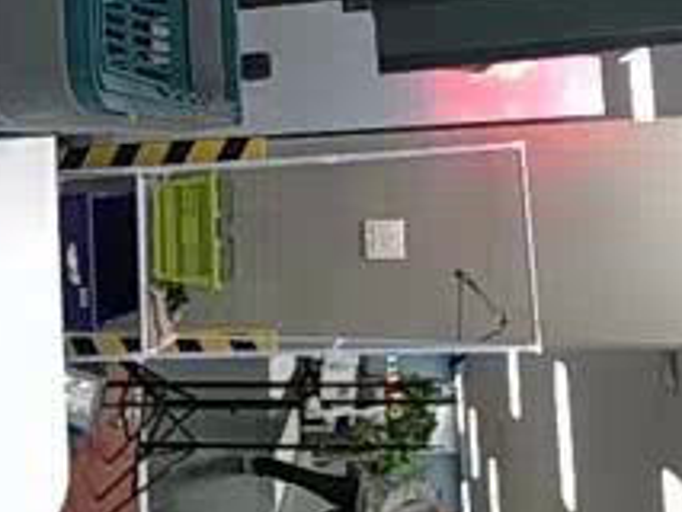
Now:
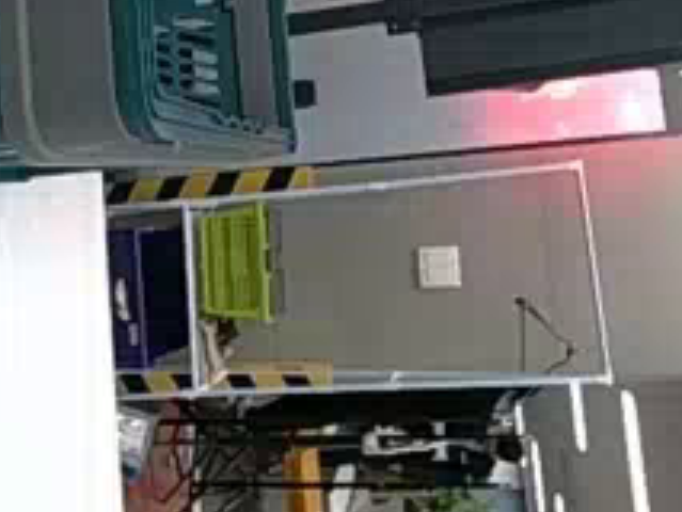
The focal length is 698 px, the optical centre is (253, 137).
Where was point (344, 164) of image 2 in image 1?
[295, 137]
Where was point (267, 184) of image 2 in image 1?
[220, 153]
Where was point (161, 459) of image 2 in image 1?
[109, 420]
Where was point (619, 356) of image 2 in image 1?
[549, 328]
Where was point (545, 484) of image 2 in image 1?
[480, 448]
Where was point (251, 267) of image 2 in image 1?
[202, 234]
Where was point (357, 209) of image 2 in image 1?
[308, 181]
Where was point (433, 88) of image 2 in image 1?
[384, 65]
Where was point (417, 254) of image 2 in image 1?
[364, 226]
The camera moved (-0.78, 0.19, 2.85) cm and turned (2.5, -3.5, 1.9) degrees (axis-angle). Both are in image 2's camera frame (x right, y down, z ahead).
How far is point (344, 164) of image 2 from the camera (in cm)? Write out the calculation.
In image 1: (295, 137)
Lens distortion: small
With the camera's turn undone = (295, 137) rotated by (-2.5, 3.5, -1.9) degrees = (339, 165)
Shift in x = 339 - 344 = -5 px, too small to triangulate
Depth ≈ 231.9 cm
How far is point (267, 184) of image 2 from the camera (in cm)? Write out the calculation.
In image 1: (220, 153)
Lens distortion: small
With the camera's turn undone = (220, 153) rotated by (-2.5, 3.5, -1.9) degrees = (264, 184)
Shift in x = 264 - 267 = -3 px, too small to triangulate
Depth ≈ 234.6 cm
